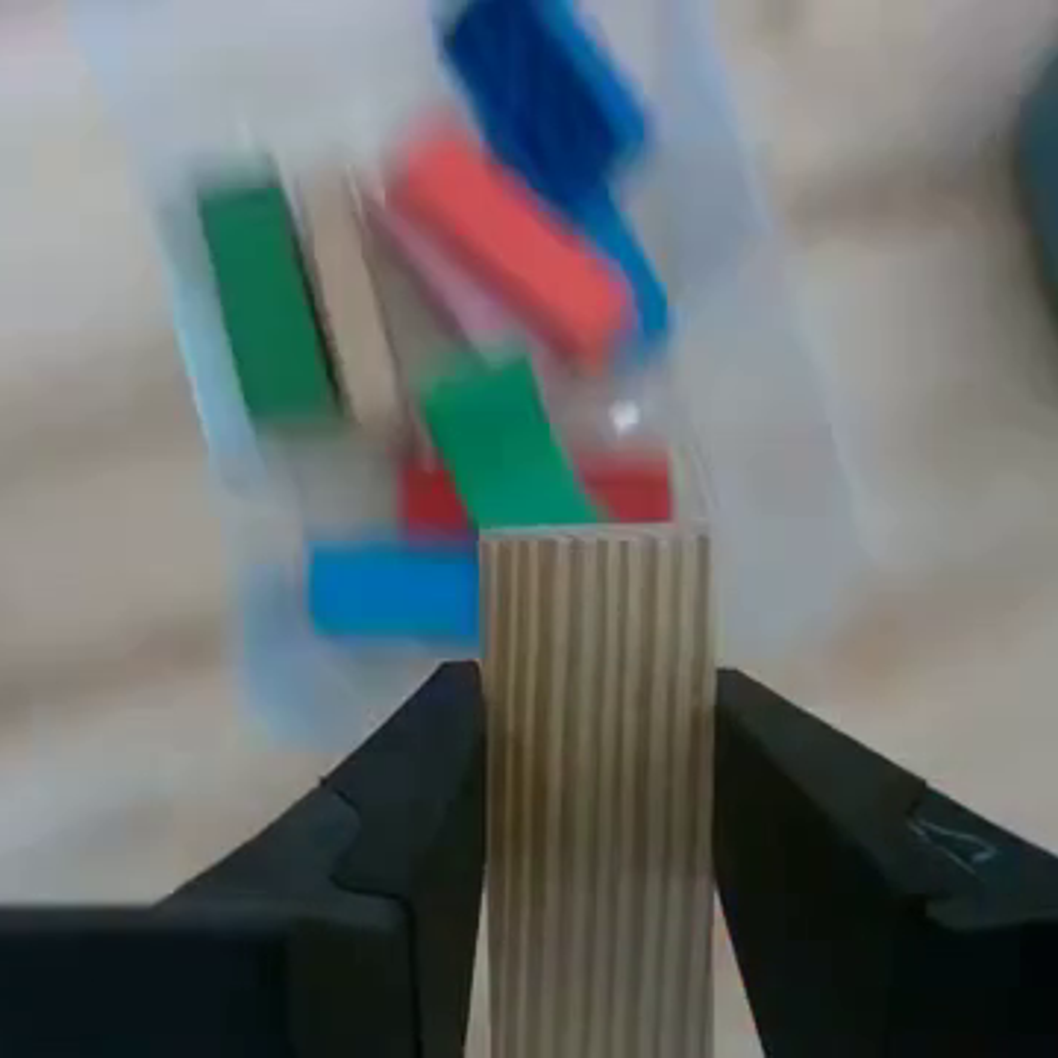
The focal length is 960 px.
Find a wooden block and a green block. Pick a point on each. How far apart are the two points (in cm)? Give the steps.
Wooden block: pixel (598, 598), depth ≈ 10.0 cm
Green block: pixel (289, 395), depth ≈ 26.2 cm
Gap across the image ≈ 8.4 cm
Depth gap = 26.2 - 10.0 = 16.2 cm
Total distance = sqrt(gap across the image^2 + depth gap^2) = sqrt(8.4^2 + 16.2^2) = 18.2 cm
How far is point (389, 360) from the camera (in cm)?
25.8
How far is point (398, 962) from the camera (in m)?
0.055
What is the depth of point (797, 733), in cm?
8.6
